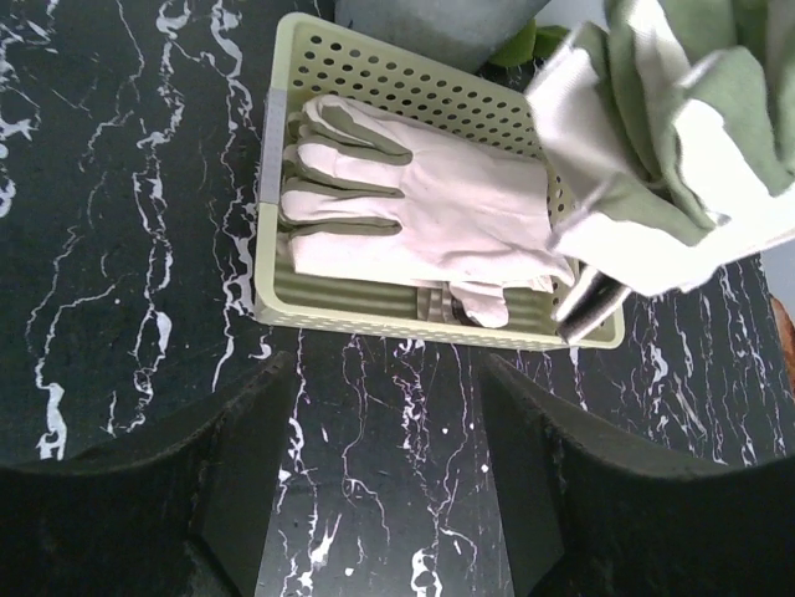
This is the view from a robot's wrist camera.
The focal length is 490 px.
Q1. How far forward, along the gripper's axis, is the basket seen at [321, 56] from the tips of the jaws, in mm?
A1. about 287 mm

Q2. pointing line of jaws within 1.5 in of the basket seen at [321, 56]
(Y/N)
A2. N

